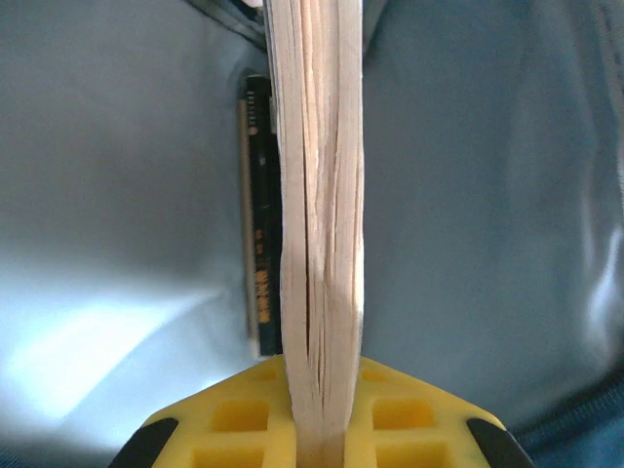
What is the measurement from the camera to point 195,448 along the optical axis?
0.058 m

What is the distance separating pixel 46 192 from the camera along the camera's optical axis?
192mm

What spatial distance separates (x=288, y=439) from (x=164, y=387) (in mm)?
217

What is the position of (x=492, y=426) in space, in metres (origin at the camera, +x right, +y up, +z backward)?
(0.029, -0.031, -0.062)

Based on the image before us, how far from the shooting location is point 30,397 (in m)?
0.177

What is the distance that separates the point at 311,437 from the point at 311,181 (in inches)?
1.67

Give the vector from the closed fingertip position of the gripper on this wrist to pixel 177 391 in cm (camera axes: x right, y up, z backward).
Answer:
(-8.9, -6.9, -16.1)

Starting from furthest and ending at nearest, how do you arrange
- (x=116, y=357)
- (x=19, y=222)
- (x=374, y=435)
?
(x=116, y=357) → (x=19, y=222) → (x=374, y=435)

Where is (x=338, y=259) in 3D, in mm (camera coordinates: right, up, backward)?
(5, -4, -64)

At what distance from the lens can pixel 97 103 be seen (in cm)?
21.9

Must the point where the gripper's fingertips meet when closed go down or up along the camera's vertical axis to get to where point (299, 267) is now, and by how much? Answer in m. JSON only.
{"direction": "up", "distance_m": 0.029}

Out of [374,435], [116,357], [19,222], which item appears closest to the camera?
[374,435]

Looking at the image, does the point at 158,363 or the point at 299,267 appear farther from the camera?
the point at 158,363

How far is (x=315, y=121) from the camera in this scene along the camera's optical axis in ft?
0.205

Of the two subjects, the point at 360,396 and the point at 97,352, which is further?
the point at 97,352

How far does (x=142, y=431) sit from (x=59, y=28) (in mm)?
227

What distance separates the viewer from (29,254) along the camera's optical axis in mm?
182

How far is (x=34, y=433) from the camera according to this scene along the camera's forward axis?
177 mm

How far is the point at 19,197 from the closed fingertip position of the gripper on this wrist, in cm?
17.2

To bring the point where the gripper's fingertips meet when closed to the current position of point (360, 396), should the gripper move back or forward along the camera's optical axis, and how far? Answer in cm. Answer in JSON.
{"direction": "back", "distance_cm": 2.3}

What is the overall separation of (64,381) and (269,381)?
0.547ft

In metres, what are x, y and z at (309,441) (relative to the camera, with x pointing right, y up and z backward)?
(0.000, -0.034, -0.064)

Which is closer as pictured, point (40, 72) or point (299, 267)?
point (299, 267)

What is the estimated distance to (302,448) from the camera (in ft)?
0.210

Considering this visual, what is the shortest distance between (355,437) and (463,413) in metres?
0.019

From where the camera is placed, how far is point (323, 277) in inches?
2.51
